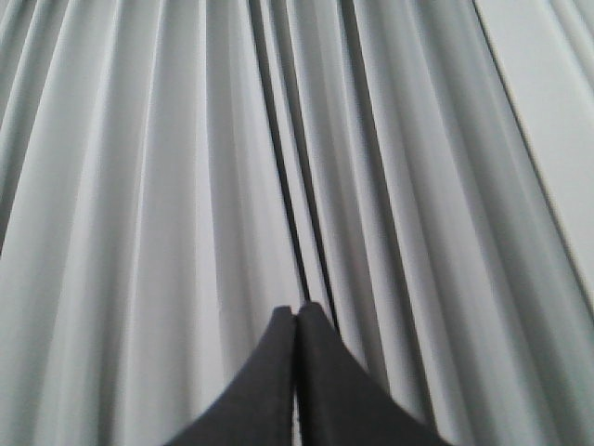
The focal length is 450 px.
Q1. Tell me the distance between the camera and point <259, 405>. Round it.
A1. 7 centimeters.

Q2. which is deeper point <549, 111> or point <258, 396>
A2. Point <549, 111>.

Q3. Depth reading at point <284, 412>? Round it.
A3. 7 centimeters.

Q4. What's the additional depth of point <238, 32> compared with point <316, 282>? Round it.
A4. 21 centimeters.

Q5. What is the distance between the camera and point <473, 45>? Round it.
A5. 89 centimeters.

Q6. Please determine how far apart point <238, 32> and point <258, 396> are. Round it.
A6. 104 centimeters.

